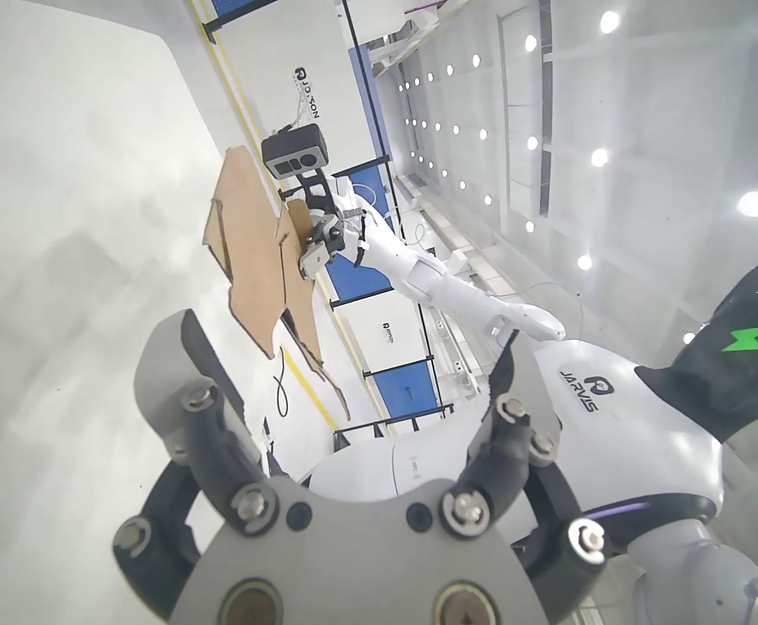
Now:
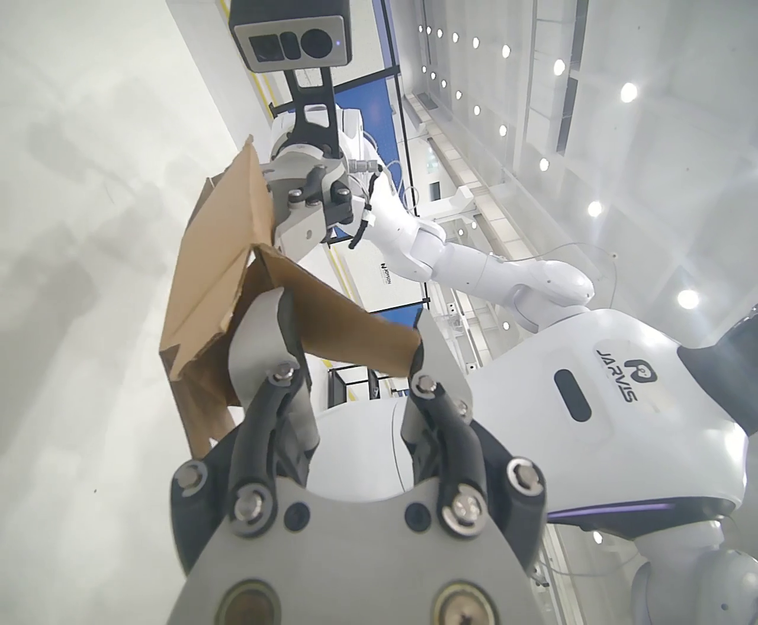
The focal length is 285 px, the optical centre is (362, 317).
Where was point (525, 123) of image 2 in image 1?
[508, 193]
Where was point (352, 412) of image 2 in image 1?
[357, 450]
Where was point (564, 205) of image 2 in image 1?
[554, 260]
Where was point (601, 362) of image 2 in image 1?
[564, 381]
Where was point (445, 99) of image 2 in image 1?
[433, 177]
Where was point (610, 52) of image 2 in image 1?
[576, 126]
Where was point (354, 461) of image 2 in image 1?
[358, 495]
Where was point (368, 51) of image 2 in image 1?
[363, 145]
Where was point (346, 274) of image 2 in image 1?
[350, 336]
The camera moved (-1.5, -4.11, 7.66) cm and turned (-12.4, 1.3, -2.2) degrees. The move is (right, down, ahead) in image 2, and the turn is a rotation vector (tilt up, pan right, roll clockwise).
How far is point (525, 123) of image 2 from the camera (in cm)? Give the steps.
Match in image 1: (508, 193)
Lens distortion: too large to triangulate
Estimated depth ≈ 449.5 cm
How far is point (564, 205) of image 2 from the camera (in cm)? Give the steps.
Match in image 1: (554, 260)
Lens distortion: too large to triangulate
Estimated depth ≈ 431.9 cm
